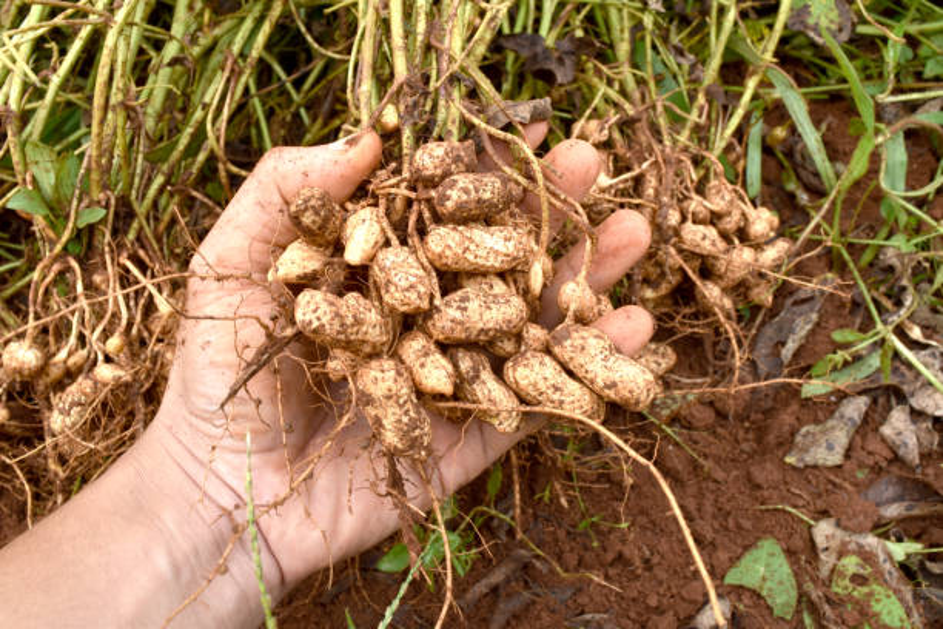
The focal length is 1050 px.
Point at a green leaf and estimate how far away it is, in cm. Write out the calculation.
Pixel: (803, 124)
Edges: (771, 67), (834, 185)
Size in pixels = sqrt((834 - 771)^2 + (185 - 67)^2) = 134 px
Real size ≈ 5.4 cm
Depth = focal length * real size / size in pixels = 1050 * 5.4 / 134 = 42.3 cm
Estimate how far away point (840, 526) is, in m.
0.378
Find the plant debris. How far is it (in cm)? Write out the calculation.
Pixel: (829, 435)
Edges: (795, 466), (869, 398)
Size in pixels = sqrt((869 - 795)^2 + (466 - 398)^2) = 100 px
Real size ≈ 3.8 cm
Depth = focal length * real size / size in pixels = 1050 * 3.8 / 100 = 39.9 cm
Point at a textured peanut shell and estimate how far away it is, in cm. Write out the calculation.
Pixel: (603, 366)
Edges: (553, 330), (651, 400)
Size in pixels = sqrt((651 - 553)^2 + (400 - 330)^2) = 120 px
Real size ≈ 3.8 cm
Depth = focal length * real size / size in pixels = 1050 * 3.8 / 120 = 33.2 cm
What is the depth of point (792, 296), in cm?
42.4
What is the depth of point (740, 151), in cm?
42.4
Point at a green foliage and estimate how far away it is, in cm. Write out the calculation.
Pixel: (768, 577)
Edges: (748, 551), (794, 612)
Size in pixels = sqrt((794 - 748)^2 + (612 - 551)^2) = 76 px
Real size ≈ 2.7 cm
Depth = focal length * real size / size in pixels = 1050 * 2.7 / 76 = 37.3 cm
